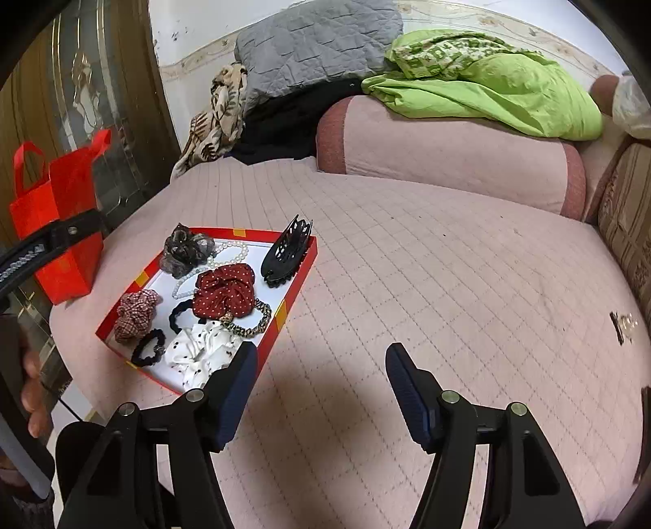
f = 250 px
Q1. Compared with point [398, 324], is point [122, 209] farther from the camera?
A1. Yes

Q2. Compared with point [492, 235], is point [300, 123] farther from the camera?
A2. Yes

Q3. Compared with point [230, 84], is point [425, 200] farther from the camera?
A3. No

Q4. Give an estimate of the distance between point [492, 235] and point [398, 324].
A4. 26.7 centimetres

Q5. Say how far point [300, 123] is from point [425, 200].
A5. 43.0 centimetres

